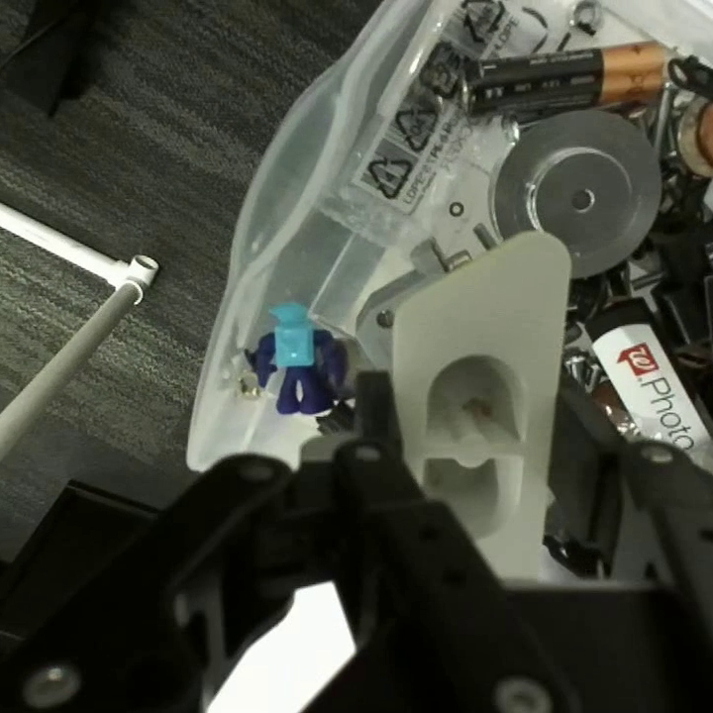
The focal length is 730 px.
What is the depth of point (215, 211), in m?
1.114
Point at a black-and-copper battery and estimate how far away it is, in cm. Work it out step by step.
Position in the image: (606, 75)
Edge pixels: (462, 92), (664, 70)
Span in the image = sqrt((664 - 462)^2 + (92 - 70)^2) = 203 px
Real span: about 4.9 cm
Depth = focal length * real span / span in the image = 730 * 4.9 / 203 = 17.6 cm
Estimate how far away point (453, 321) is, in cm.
15.8
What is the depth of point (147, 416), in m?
1.257
